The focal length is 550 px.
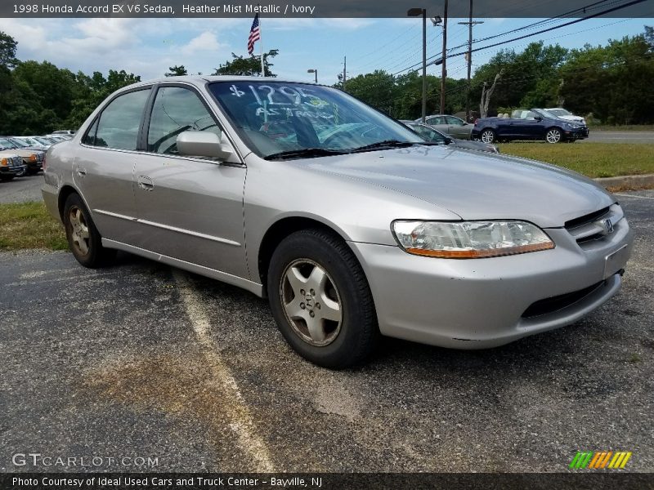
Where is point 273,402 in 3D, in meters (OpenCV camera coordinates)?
(-0.23, 0.68, 2.39)

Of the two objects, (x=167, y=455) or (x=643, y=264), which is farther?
(x=643, y=264)

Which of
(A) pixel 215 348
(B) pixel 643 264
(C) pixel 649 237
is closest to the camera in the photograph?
(A) pixel 215 348

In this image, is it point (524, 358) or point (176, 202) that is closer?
point (524, 358)

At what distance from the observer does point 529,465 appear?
1934 mm

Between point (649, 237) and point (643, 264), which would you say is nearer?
point (643, 264)

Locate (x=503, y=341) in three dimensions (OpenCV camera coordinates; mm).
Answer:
(731, 402, 2293)

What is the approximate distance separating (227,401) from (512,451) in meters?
1.18

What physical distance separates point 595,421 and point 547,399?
8.6 inches

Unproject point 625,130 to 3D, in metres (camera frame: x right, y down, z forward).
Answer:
(19.28, -7.41, 35.66)

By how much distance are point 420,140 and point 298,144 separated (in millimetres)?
978

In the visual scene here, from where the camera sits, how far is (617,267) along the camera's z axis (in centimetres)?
268

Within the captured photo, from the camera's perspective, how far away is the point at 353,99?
402cm

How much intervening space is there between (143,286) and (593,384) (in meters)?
3.06

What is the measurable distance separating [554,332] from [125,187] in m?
2.88

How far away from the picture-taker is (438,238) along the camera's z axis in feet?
7.38

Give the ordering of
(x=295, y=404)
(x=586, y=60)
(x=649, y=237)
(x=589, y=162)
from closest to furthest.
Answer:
1. (x=295, y=404)
2. (x=649, y=237)
3. (x=589, y=162)
4. (x=586, y=60)

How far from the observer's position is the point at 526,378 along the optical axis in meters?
2.55

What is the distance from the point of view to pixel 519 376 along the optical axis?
2568 millimetres

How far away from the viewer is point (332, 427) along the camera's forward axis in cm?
220

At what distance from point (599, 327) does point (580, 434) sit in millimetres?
1198

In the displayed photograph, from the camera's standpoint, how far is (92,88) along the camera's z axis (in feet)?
230

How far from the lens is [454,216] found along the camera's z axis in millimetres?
2258
